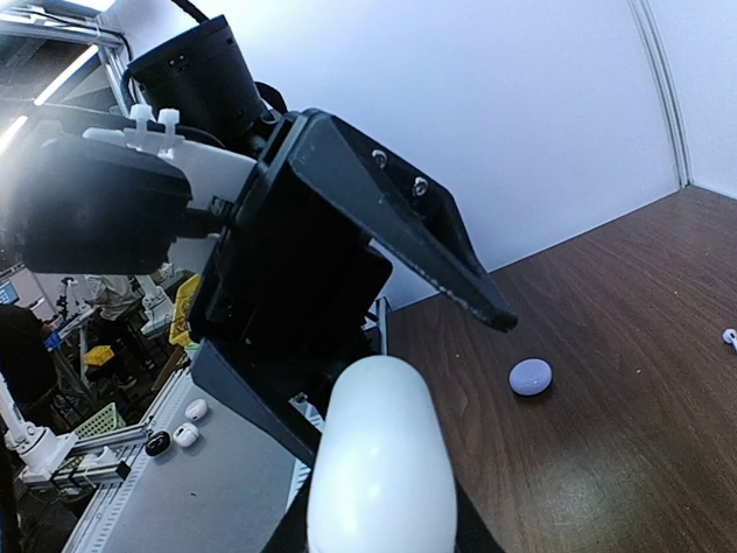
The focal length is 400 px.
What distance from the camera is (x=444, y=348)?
1.835 ft

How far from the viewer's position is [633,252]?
53.6 cm

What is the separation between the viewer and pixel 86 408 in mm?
2409

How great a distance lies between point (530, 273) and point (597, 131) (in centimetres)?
32.9

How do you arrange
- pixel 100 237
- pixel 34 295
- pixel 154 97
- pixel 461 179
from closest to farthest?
1. pixel 100 237
2. pixel 154 97
3. pixel 461 179
4. pixel 34 295

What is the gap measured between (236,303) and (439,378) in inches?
15.89

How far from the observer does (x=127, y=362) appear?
2788 millimetres

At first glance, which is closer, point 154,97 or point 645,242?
point 154,97

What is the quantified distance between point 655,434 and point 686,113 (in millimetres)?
680

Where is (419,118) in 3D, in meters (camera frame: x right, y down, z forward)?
(0.088, -0.277, 0.653)

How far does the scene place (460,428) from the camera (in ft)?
1.339

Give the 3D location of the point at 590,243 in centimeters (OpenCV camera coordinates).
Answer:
(39.3, -5.8, 62.4)

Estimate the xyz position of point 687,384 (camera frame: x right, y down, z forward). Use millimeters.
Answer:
(320, 109, 297)

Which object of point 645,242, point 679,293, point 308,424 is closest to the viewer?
point 308,424

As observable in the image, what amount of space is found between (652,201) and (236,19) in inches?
35.96

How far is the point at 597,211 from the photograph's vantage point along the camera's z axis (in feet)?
2.322

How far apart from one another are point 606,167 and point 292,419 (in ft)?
2.607

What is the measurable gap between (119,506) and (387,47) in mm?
897

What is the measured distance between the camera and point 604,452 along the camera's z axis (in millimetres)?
293

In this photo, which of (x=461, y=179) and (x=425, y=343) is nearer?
(x=425, y=343)

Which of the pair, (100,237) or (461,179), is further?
(461,179)

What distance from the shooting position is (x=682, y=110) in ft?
1.911

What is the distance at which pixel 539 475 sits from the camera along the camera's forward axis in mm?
309
